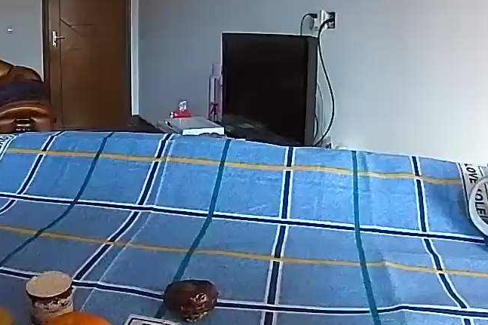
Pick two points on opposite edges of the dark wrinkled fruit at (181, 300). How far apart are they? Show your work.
Physical size ≈ 3.8 cm
Edges: (163, 300), (217, 300)
Size in pixels = 217 − 163 = 54 px
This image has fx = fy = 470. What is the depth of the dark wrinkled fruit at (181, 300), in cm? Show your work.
Distance = focal length × physical size / size in pixels = 470 × 3.8 / 54 = 33.1 cm
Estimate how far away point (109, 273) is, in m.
0.382
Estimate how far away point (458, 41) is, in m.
1.155
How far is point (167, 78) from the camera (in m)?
3.790
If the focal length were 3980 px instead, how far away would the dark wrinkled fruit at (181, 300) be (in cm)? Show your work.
Distance = focal length × physical size / size in pixels = 3980 × 3.8 / 54 = 280.1 cm
